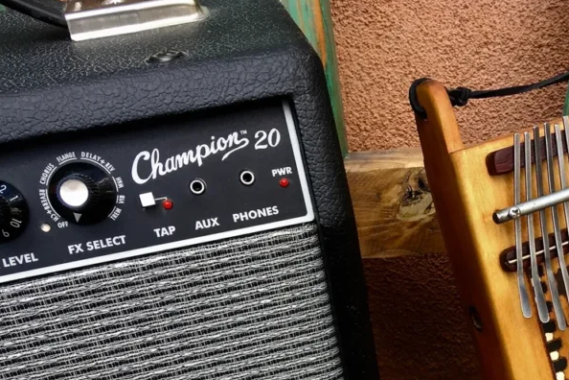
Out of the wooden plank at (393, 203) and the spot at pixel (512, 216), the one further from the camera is the wooden plank at (393, 203).
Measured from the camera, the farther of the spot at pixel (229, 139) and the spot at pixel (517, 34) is the spot at pixel (517, 34).
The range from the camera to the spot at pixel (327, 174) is twenty-one inches.
